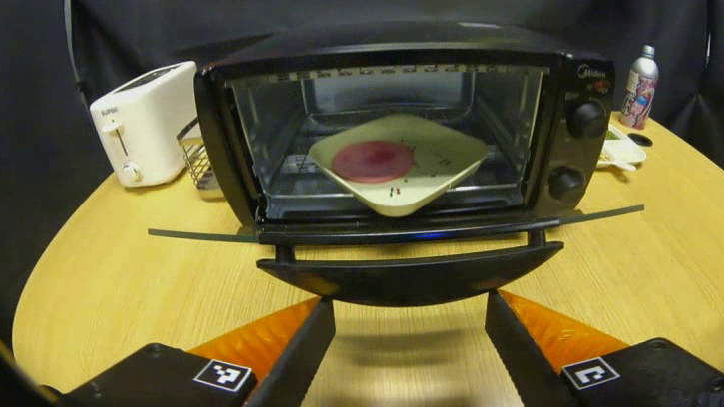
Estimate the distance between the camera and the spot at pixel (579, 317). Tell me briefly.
Approximately 19.0 cm.
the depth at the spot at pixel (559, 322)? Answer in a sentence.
It's 10.2 cm away.
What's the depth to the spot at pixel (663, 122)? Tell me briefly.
Looks like 56.3 cm.
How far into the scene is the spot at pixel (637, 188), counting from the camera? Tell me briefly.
Depth: 29.1 cm.
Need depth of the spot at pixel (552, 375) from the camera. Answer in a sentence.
The spot at pixel (552, 375) sits about 7.0 cm away.
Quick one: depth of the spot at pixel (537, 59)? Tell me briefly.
Maybe 17.3 cm.
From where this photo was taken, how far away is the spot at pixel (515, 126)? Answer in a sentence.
It's about 24.9 cm away.
